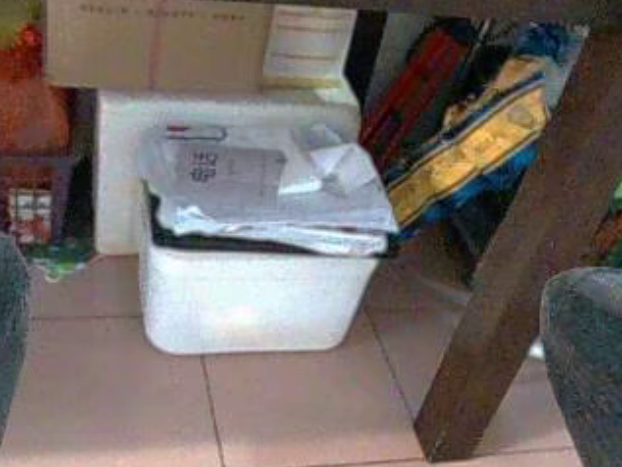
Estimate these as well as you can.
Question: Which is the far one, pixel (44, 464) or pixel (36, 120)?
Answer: Pixel (36, 120).

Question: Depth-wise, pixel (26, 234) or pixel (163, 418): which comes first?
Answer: Pixel (163, 418).

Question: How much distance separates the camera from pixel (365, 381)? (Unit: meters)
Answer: 1.115 m.

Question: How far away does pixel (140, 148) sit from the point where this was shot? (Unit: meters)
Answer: 1.023 m.

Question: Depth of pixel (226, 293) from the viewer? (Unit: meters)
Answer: 1.016 m.

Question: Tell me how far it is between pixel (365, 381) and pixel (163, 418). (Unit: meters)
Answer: 0.287 m.

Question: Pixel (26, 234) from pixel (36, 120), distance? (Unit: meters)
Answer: 0.190 m.

